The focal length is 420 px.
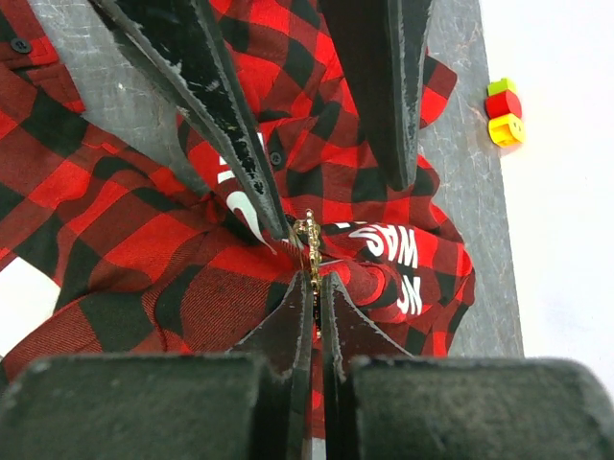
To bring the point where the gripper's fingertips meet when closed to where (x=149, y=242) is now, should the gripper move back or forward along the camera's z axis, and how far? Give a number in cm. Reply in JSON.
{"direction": "forward", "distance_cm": 7.3}

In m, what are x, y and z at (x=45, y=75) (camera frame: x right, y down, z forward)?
(-0.181, -0.108, 0.293)

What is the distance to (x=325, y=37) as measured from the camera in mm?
456

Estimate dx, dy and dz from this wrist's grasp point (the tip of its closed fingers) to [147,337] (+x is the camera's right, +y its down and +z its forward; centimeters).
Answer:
(-8.1, 3.5, 5.2)

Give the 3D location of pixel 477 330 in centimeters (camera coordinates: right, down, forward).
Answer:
(22.6, 13.3, 54.0)

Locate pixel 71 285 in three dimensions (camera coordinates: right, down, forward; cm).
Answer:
(-12.6, 3.0, 22.6)

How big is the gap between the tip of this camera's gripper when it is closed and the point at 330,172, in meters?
0.289

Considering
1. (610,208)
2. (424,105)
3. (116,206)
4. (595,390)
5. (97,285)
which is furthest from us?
(610,208)

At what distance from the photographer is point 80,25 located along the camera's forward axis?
34.0cm

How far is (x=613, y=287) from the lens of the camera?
1.716 ft

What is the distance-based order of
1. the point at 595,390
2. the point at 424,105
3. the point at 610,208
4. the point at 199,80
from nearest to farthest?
the point at 595,390 < the point at 199,80 < the point at 424,105 < the point at 610,208

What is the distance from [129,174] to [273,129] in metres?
0.162

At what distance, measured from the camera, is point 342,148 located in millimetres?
446

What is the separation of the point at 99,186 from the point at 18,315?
3.90 inches

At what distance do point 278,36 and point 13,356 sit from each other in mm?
340

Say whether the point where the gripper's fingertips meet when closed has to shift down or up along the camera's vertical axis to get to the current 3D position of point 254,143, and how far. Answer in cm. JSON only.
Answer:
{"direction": "up", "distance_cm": 3.9}

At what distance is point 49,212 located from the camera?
0.298 m

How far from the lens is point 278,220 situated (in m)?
0.120

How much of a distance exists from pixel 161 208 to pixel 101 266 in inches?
1.77

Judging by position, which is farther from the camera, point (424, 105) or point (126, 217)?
point (424, 105)

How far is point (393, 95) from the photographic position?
10.6cm

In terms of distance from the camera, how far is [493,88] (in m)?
0.639

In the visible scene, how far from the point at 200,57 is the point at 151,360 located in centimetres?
6.9

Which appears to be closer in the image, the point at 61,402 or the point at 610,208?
the point at 61,402

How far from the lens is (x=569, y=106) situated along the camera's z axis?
0.582 meters

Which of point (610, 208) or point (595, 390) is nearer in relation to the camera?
point (595, 390)

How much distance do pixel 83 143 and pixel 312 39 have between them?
251mm
